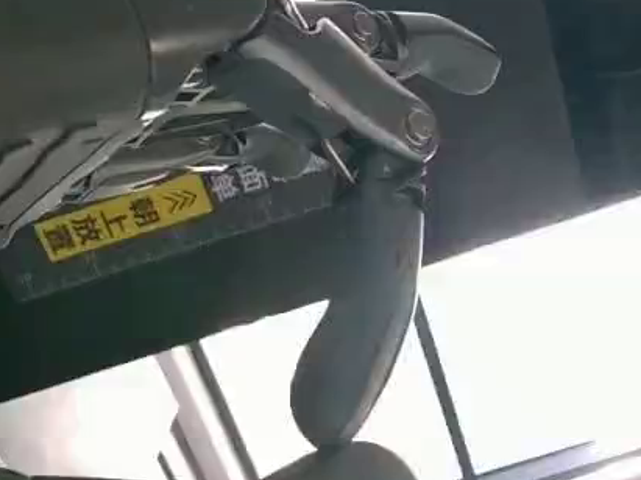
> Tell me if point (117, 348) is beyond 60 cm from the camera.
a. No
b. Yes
a
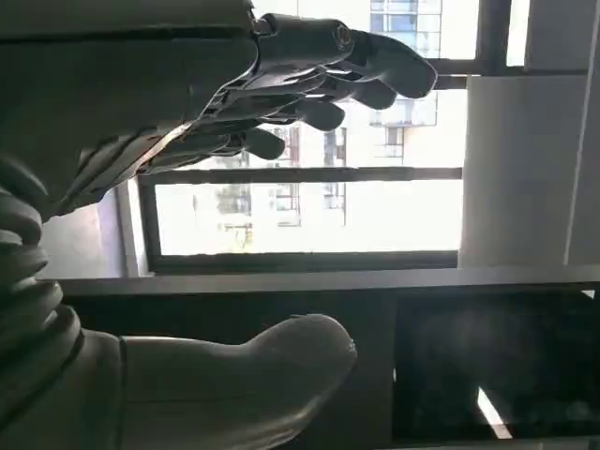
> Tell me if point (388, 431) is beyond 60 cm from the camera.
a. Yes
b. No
b
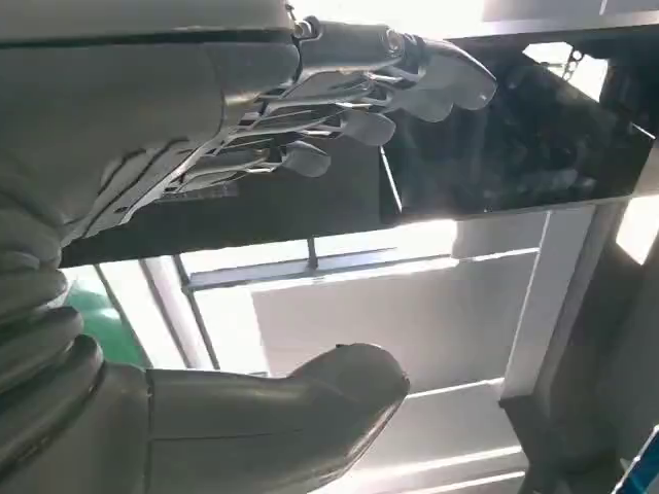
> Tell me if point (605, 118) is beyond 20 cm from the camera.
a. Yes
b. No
a
